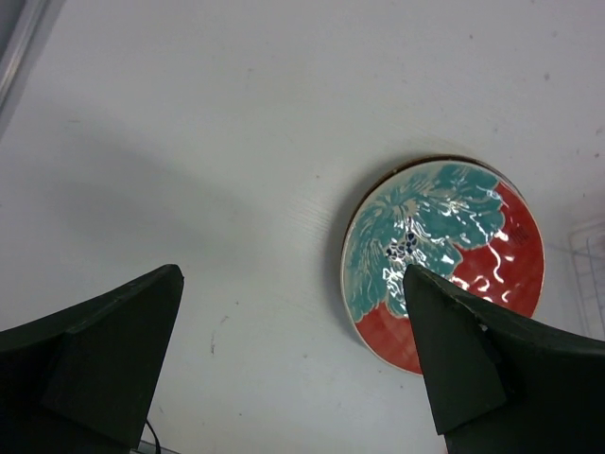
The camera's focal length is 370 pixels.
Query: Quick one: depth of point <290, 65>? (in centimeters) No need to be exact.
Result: 37 cm
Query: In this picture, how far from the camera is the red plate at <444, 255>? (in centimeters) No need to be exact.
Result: 38 cm
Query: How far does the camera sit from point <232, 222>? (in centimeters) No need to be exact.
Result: 37 cm
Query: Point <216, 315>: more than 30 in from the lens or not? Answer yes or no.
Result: No
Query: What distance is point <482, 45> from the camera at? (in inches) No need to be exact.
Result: 15 in
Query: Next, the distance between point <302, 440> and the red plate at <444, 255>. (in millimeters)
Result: 248 mm
